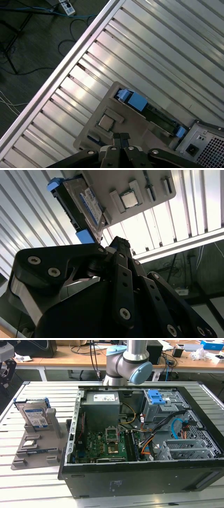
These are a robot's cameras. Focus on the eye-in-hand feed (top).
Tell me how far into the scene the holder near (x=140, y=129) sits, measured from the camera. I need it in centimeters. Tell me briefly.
It's 36.9 centimetres away.
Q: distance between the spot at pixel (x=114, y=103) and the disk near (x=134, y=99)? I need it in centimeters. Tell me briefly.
Close to 15.4 centimetres.
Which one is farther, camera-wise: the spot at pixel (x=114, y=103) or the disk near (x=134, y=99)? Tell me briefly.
the spot at pixel (x=114, y=103)
